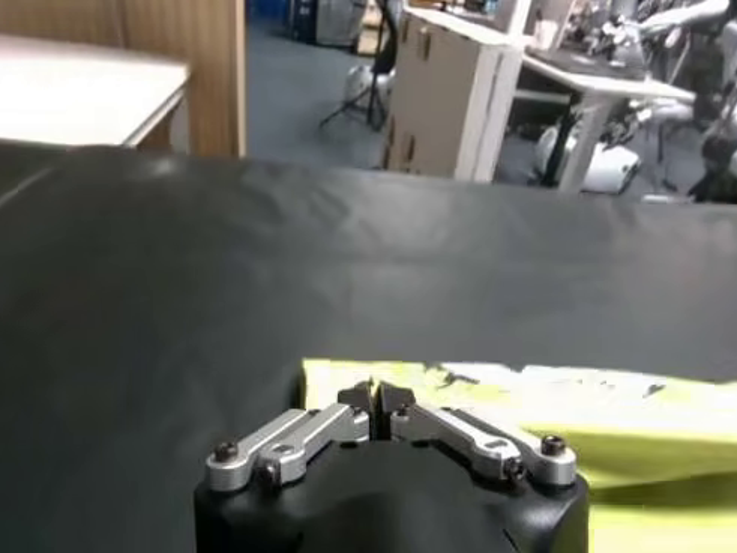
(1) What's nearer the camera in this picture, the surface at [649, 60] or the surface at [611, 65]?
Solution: the surface at [611, 65]
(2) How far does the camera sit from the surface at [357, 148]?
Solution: 3.16 m
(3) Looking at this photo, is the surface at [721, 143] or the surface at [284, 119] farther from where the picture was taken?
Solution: the surface at [284, 119]
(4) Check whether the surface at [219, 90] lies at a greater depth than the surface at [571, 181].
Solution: no
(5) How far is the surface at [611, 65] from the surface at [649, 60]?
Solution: 1.46 m
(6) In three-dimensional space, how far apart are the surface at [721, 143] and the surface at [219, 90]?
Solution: 1.93 m
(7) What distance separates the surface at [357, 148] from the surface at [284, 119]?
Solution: 0.64 m
